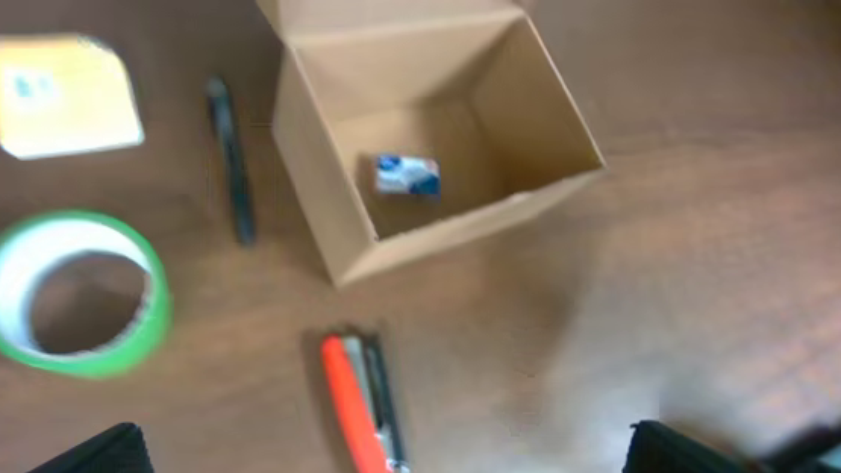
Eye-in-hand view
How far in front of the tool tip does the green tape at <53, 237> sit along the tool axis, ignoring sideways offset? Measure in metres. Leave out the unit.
0.19

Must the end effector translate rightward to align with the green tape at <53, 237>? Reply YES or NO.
NO

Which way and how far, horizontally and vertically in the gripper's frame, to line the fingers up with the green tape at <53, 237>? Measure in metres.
left: 0.20, down: 0.03

